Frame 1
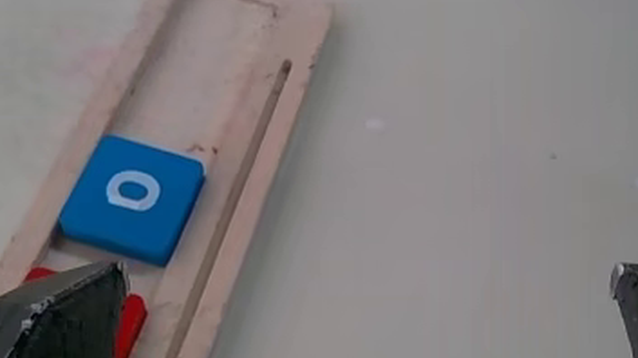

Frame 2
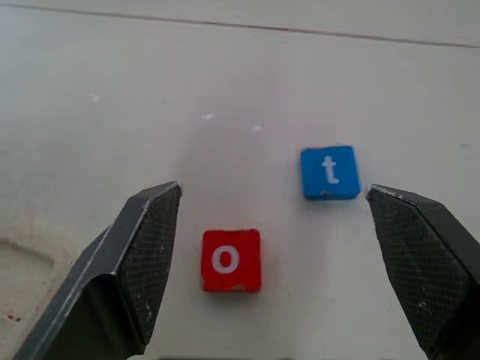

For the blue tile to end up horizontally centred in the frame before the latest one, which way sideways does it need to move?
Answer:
Right.
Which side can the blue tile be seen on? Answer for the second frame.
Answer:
Right.
